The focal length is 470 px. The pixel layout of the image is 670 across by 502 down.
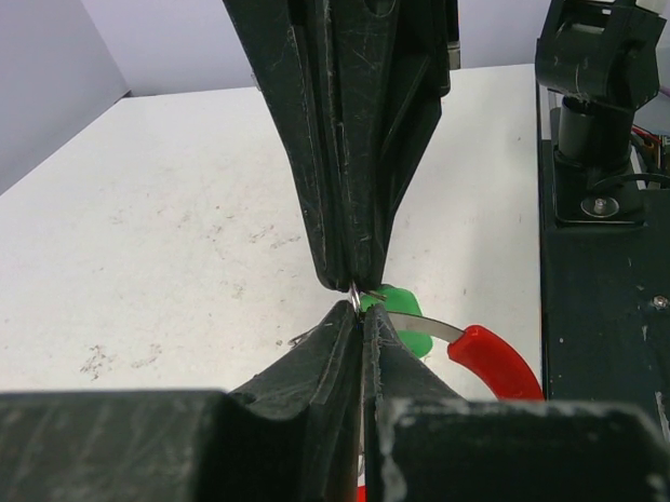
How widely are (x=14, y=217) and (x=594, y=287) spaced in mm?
670

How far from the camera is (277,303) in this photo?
40.0 centimetres

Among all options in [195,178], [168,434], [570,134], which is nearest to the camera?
[168,434]

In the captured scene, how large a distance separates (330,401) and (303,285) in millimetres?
334

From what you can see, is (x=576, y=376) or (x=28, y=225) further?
(x=28, y=225)

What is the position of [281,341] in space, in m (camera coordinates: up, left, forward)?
(-0.071, 0.041, 0.368)

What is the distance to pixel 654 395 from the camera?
0.263m

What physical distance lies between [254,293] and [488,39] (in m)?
0.514

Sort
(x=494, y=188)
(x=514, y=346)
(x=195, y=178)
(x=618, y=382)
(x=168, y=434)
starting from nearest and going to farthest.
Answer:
(x=168, y=434) → (x=618, y=382) → (x=514, y=346) → (x=494, y=188) → (x=195, y=178)

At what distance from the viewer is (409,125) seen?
15.7cm

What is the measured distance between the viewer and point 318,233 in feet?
0.454

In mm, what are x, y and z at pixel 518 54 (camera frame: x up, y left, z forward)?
(287, -268, 662)

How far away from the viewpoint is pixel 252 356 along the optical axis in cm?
36.5

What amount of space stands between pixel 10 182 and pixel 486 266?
71.2 cm

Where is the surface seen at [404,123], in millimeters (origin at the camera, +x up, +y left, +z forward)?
(42, -23, 154)

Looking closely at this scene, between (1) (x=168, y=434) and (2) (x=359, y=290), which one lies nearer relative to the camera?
(1) (x=168, y=434)

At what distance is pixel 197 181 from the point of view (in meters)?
0.587

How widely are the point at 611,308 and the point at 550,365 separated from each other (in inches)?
2.63

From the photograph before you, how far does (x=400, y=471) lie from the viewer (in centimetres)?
2.9

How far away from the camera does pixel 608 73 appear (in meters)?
0.332

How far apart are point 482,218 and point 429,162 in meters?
0.112

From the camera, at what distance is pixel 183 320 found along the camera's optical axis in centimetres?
41.4

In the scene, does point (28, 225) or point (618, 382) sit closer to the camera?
point (618, 382)
